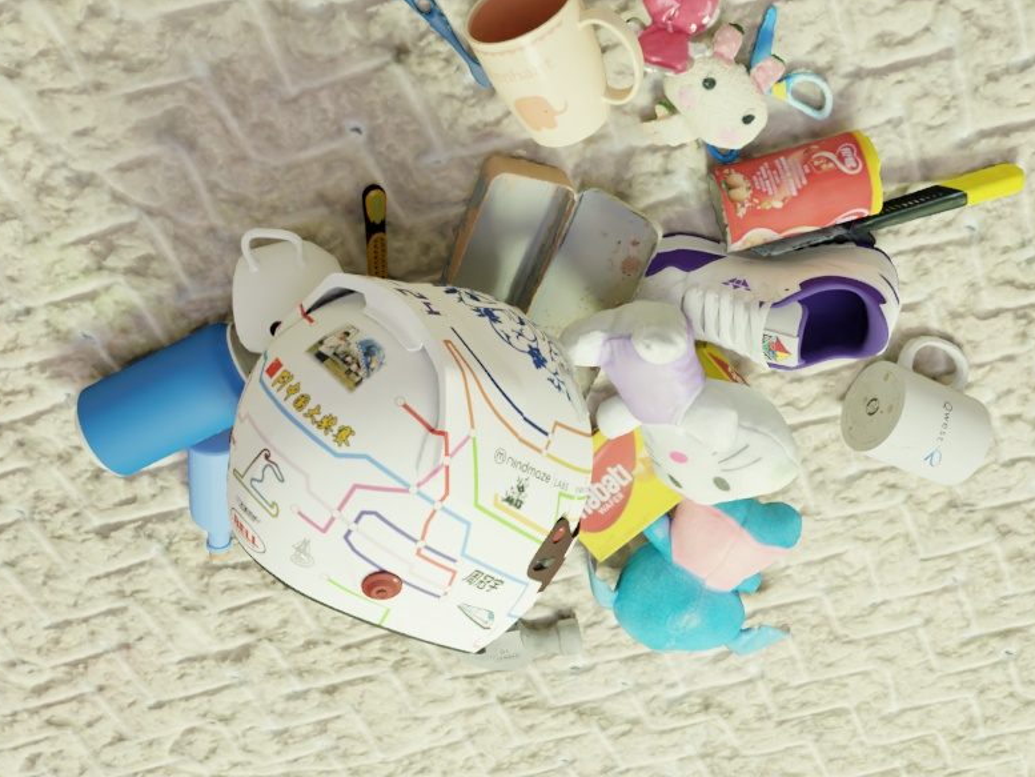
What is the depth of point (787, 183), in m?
0.911
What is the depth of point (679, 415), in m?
0.905
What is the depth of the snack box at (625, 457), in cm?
106.0
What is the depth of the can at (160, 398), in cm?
97.1
